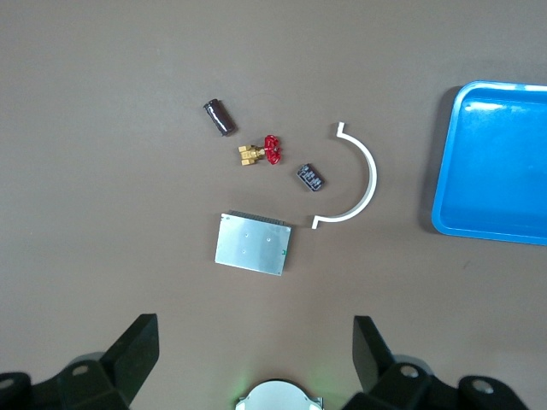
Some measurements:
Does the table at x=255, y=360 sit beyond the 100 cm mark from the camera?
no
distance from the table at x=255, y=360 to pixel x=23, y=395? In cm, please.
67
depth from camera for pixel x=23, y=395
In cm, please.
10
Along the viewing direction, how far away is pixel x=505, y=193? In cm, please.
60
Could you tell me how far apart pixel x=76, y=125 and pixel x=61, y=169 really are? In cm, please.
10
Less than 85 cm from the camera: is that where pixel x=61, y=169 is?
yes
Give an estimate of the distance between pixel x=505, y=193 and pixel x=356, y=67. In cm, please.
35
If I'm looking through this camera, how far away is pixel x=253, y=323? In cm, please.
69
